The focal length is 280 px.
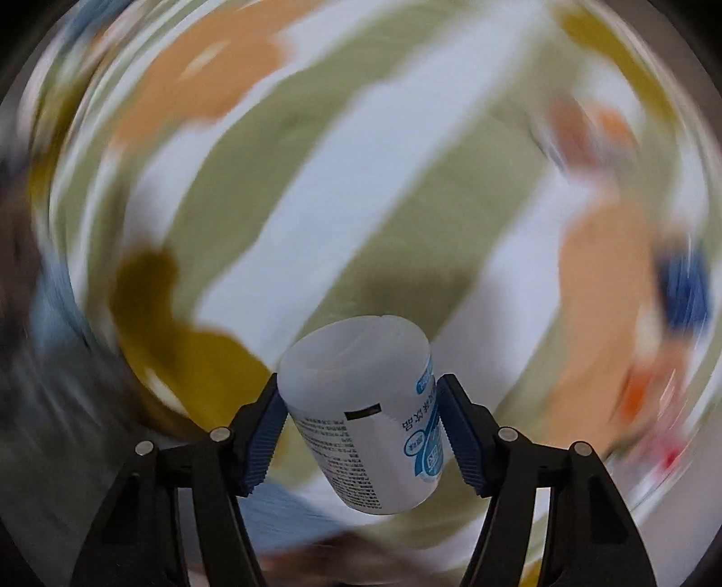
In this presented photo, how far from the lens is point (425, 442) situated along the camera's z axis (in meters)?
0.102

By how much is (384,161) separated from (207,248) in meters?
0.142

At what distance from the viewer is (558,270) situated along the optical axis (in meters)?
0.163

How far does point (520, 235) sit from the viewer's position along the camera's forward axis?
16.4 centimetres

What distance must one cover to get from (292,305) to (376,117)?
146 mm

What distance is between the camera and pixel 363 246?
17.2cm

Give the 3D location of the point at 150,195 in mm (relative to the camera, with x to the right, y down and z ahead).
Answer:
(-196, -103, 184)

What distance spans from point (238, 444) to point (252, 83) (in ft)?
0.883

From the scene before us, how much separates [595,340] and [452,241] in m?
0.142

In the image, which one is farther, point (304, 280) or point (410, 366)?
point (304, 280)

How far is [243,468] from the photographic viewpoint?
0.068m

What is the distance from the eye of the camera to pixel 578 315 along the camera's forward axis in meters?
0.161

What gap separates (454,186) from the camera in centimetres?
16.4

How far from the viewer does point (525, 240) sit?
0.164 meters

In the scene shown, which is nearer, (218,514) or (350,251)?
(218,514)

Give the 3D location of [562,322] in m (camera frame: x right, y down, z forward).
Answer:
(0.145, 0.011, 0.164)

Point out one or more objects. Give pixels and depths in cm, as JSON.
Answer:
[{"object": "cup", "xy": [366, 429], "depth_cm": 9.0}]
